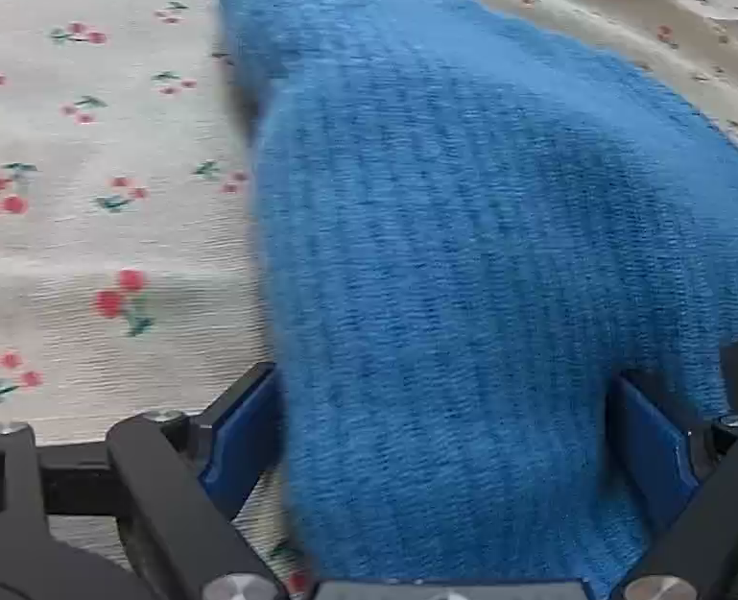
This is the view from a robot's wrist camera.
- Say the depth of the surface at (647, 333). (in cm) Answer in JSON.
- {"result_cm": 14.4}
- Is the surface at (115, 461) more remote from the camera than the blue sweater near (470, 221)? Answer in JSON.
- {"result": false}
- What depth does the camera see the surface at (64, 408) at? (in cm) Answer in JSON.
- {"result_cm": 13.9}
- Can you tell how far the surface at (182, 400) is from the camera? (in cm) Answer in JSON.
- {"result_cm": 14.9}
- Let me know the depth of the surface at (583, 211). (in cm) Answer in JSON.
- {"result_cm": 14.7}
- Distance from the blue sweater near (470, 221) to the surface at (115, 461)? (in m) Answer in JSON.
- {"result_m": 0.083}
